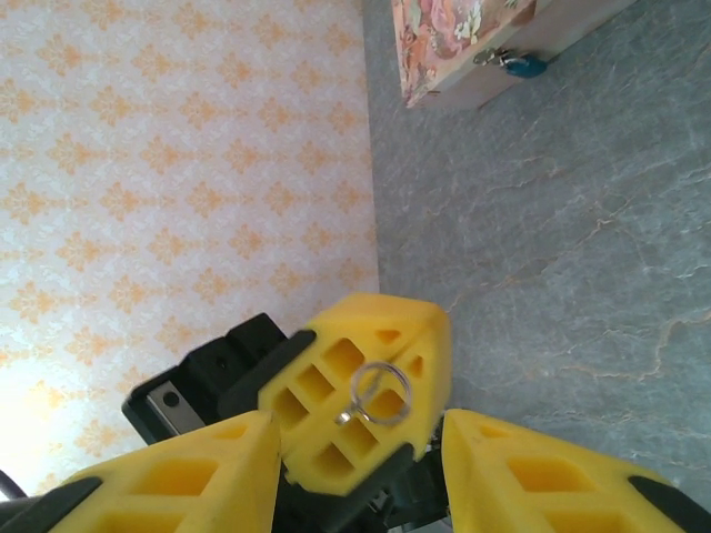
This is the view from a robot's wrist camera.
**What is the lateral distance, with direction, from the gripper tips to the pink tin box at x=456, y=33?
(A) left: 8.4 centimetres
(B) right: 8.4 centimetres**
B

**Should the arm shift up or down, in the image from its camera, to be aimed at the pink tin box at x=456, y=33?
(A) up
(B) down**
A

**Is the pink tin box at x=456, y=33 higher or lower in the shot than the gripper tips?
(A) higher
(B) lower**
A

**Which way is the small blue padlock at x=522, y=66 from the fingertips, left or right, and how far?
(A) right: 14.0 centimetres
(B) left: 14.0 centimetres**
A

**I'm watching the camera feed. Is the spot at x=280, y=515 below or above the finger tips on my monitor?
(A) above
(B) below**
B

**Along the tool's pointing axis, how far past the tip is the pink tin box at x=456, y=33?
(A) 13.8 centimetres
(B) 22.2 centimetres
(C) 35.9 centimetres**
C

